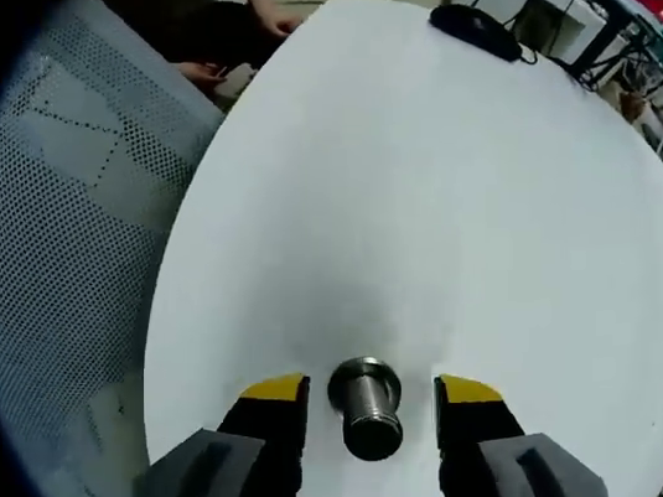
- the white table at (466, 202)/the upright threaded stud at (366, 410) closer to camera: The upright threaded stud
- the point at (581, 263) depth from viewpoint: 140 millimetres
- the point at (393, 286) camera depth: 145 millimetres
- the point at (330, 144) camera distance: 171 millimetres
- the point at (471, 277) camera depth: 144 millimetres
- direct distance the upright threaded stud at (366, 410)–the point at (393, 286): 83 millimetres
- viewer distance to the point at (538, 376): 123 millimetres
